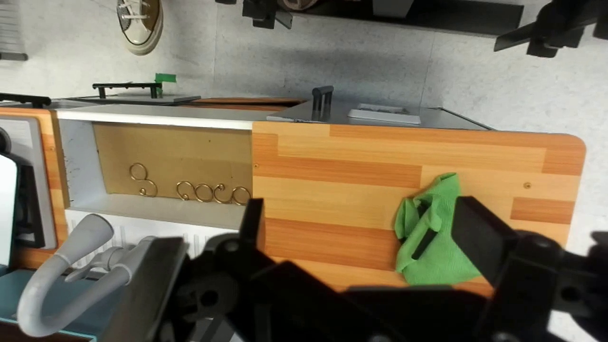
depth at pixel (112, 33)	1.15 metres
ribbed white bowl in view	N
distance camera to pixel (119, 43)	1.16 metres
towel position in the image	(441, 254)
